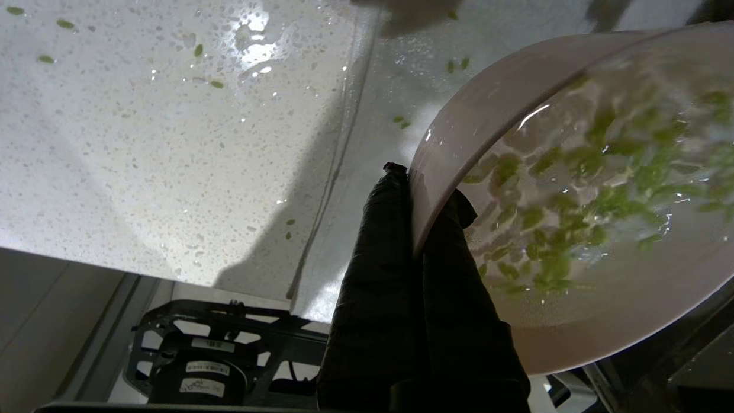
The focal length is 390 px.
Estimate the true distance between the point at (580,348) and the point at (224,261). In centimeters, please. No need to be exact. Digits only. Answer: 31
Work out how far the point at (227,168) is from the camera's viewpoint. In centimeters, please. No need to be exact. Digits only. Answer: 31
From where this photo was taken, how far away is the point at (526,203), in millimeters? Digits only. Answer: 149
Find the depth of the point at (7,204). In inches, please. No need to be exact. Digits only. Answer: 12
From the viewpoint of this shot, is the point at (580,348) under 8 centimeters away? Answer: nope
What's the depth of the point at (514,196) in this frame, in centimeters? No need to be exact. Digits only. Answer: 15
